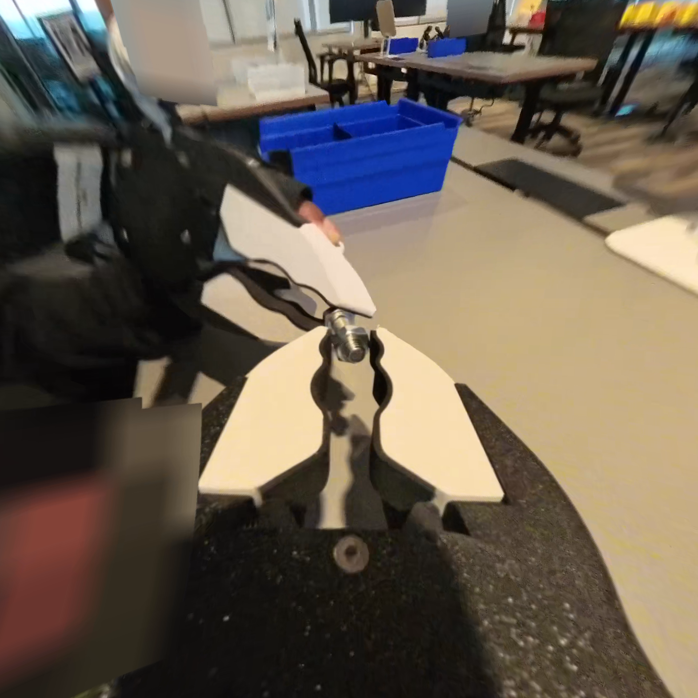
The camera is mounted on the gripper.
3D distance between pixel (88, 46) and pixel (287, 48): 4236 mm
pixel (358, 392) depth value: 257 mm
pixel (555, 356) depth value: 266 mm
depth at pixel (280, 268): 148 mm
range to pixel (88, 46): 1877 mm
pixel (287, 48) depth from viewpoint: 4800 mm
